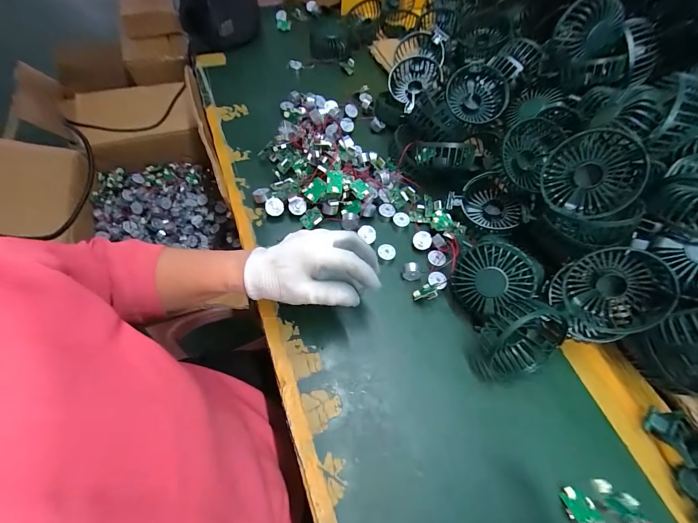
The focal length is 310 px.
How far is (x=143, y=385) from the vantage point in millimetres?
224

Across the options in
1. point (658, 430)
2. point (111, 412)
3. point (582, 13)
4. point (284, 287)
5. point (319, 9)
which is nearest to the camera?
point (111, 412)

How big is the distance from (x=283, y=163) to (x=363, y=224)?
0.523 ft

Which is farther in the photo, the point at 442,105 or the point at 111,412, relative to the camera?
the point at 442,105

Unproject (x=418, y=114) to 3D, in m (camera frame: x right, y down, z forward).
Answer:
(0.104, -0.219, 0.469)

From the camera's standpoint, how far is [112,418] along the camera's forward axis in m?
0.191

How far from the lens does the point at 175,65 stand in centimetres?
97.7

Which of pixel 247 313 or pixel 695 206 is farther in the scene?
pixel 247 313

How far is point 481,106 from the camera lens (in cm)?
49.4

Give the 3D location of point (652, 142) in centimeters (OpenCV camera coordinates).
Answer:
(31.4, -12.2, 32.5)

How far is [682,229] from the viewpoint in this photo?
1.027ft

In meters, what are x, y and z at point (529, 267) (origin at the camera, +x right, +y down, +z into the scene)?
(0.196, 0.007, 0.342)

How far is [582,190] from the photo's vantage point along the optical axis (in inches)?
14.11

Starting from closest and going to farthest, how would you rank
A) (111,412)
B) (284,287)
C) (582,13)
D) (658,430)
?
(111,412), (284,287), (658,430), (582,13)

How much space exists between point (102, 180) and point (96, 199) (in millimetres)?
59

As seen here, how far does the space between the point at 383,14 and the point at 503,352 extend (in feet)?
2.437

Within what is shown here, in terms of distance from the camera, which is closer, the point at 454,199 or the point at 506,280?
the point at 506,280

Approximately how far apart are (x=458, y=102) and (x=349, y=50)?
1.068ft

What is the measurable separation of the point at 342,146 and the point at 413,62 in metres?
0.239

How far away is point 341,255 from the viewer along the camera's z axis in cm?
29.3

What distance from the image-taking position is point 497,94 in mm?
492

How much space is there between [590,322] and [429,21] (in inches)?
28.69

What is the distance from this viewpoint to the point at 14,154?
0.588 metres
